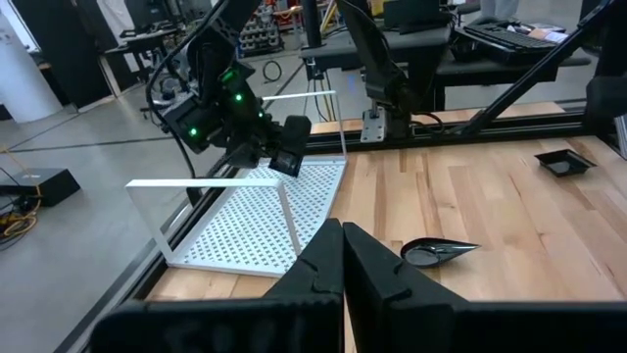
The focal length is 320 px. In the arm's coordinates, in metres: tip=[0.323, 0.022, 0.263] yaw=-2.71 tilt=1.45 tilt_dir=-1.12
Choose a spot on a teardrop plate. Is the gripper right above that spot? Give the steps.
Teardrop plate: pixel (438, 254)
Where the gripper would land: below the image
Error right in the image ≈ 0.113 m
Error up in the image ≈ 0.228 m
Image right, in the arm's axes = (cos(yaw), sin(yaw)) = (cos(-2.71), sin(-2.71)) = (-0.908, -0.418)
Image up, in the arm's axes = (-sin(yaw), cos(yaw)) = (0.418, -0.908)
Move = error right × image right + error up × image up = 0.113 × (-0.908, -0.418) + 0.228 × (0.418, -0.908) = (-0.007, -0.254) m
New position = tip + move = (0.323, 0.022) + (-0.007, -0.254) = (0.316, -0.232) m
Length of the move = √((-0.007)² + (-0.254)²) = 0.254 m
Lined up (within 0.02 m)? 0.254 ≥ 0.02, so no
